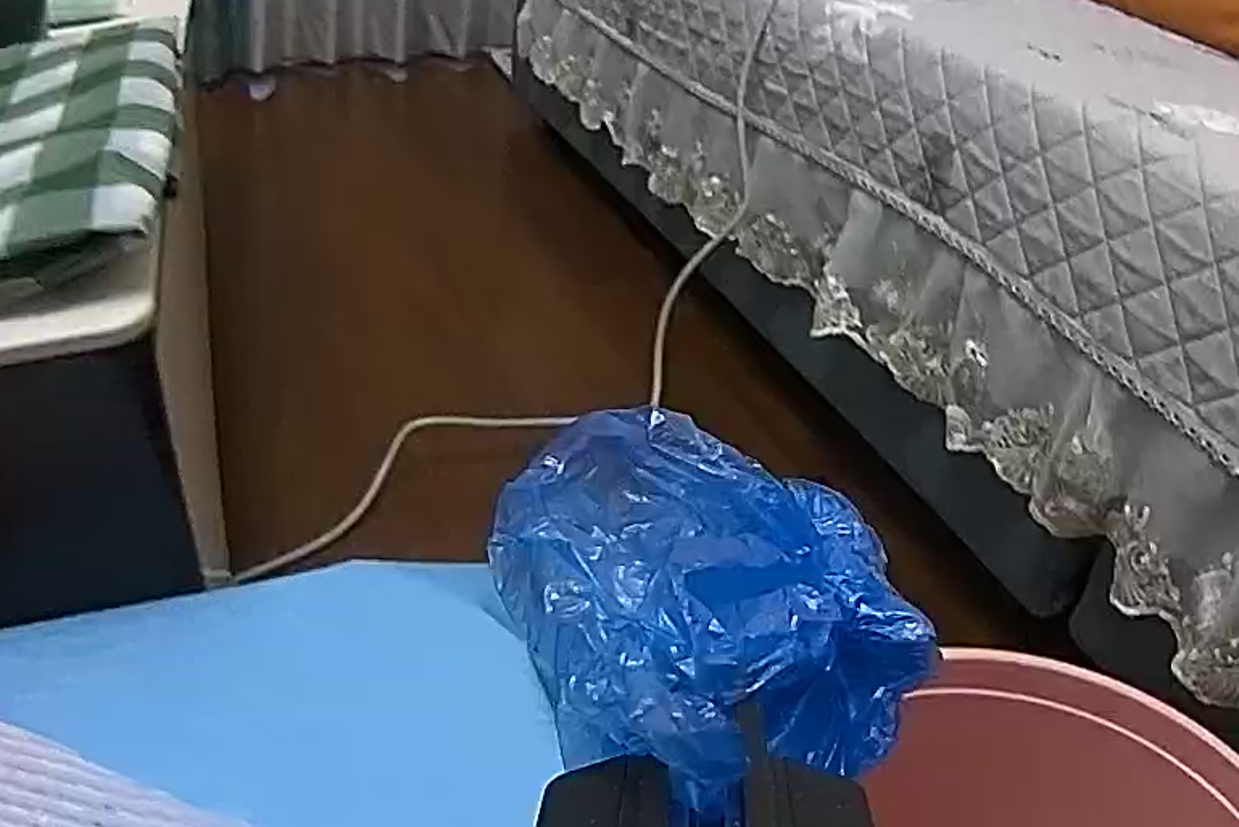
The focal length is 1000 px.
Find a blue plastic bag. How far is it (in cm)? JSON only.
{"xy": [667, 579], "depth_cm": 11.9}
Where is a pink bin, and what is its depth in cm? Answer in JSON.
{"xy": [1051, 789], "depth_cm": 37.2}
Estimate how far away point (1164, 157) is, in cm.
53.9
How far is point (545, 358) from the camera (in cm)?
102.0
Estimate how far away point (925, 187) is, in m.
0.72
